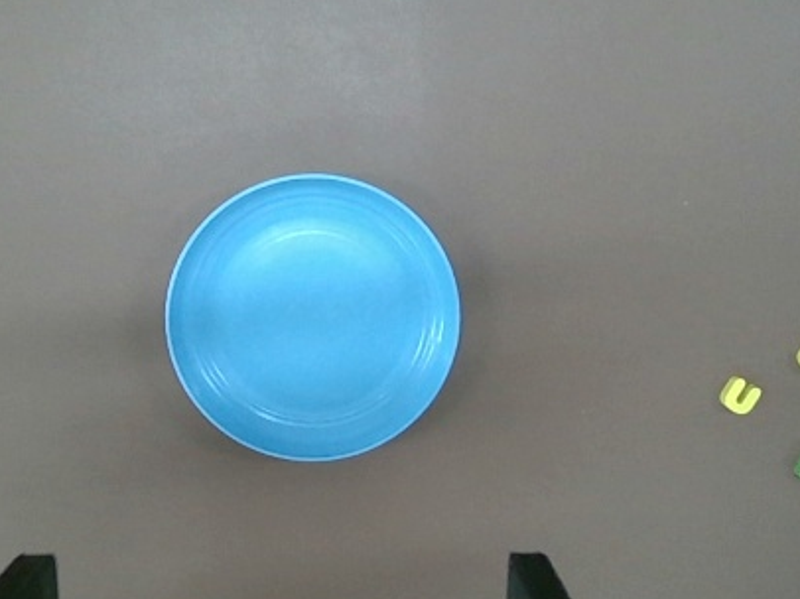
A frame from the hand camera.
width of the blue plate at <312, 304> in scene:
20 cm
